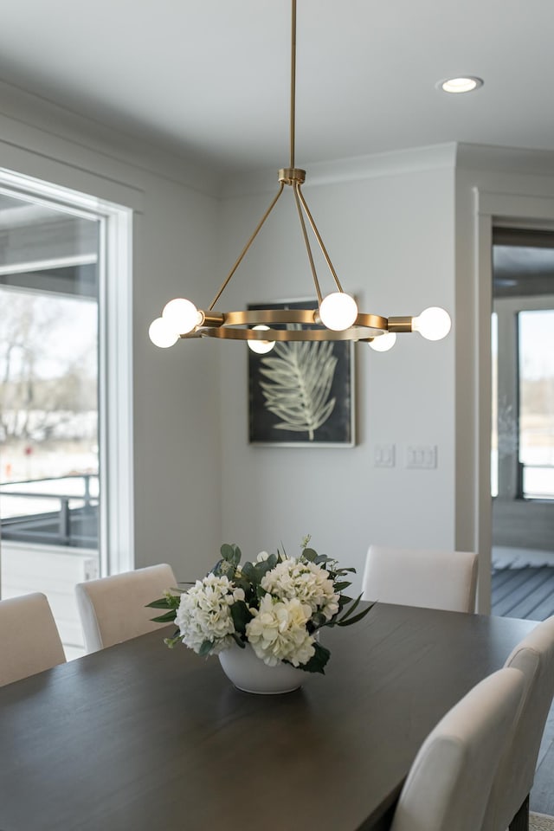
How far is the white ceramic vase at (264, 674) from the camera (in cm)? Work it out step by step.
Opposite edges: (218, 653), (298, 688)
Physical size ≈ 19.9 cm
Size in pixels = √((298 − 218)² + (688 − 653)²) = 87 px
Focal length ≈ 810 px
Depth = focal length × physical size ÷ size in pixels = 810 × 19.9 ÷ 87 = 185.3 cm
